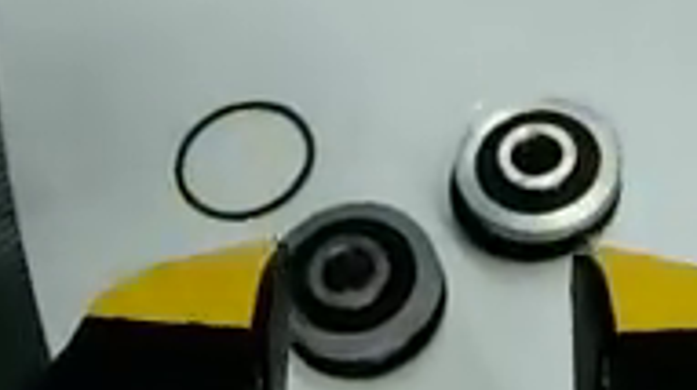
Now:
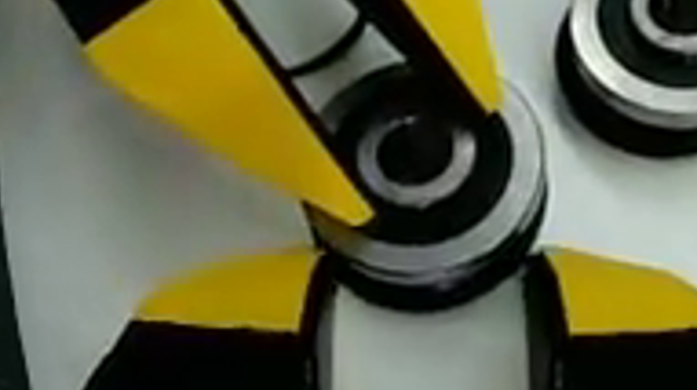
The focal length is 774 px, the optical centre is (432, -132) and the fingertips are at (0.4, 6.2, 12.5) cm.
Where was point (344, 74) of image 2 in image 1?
[295, 213]
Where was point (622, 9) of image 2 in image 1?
[492, 159]
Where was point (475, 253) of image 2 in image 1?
[391, 341]
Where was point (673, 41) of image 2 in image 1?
[530, 181]
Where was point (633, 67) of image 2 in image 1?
[502, 201]
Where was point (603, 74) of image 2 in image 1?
[481, 207]
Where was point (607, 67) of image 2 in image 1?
[483, 202]
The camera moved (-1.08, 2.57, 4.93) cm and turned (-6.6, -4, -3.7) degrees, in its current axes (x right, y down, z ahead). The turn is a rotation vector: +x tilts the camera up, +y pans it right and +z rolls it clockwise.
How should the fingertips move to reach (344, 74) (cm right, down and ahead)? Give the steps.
Match in image 1: (295, 213)
Lens distortion: too large to triangulate
Estimated depth ≈ 15.8 cm
Right of the camera = (x − centre x) × depth ÷ focal length = (344 − 432) × 15.8 ÷ 774 = -1.8 cm
Down from the camera = (y − centre y) × depth ÷ focal length = (74 − (-132)) × 15.8 ÷ 774 = 4.2 cm
Offset = (right, down, depth) − fingertips = (-1.8, 4.2, 15.8) − (0.4, 6.2, 12.5) = (-2.2, -2.0, 3.3) cm
Would closing now pinch that exact spot? no
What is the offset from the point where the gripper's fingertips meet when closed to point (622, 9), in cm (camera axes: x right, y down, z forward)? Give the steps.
Match in image 1: (492, 159)
Lens distortion: large, but it has little effect on this depth
Without the rotation = (492, 159) rotated by (6.6, 4, 3.7) degrees = (528, 68)
Parallax in x = 528 − 622 = -94 px
Pixels from centre = 528 − 432 = 96 px
Depth = (focal length × move right − pixels from centre × move ahead) ÷ parallax = (774 × (-1.08) − 96 × 4.93) ÷ (-94) = (-835.92 − 473.28) ÷ (-94) = -1309.2 ÷ (-94) = 13.9 cm
Right of the camera = (x − centre x) × depth ÷ focal length = (622 − 432) × 13.9 ÷ 774 = 3.4 cm
Down from the camera = (y − centre y) × depth ÷ focal length = (9 − (-132)) × 13.9 ÷ 774 = 2.5 cm
Offset = (right, down, depth) − fingertips = (3.4, 2.5, 13.9) − (0.4, 6.2, 12.5) = (3.0, -3.7, 1.4) cm
Would closing now pinch that exact spot? no
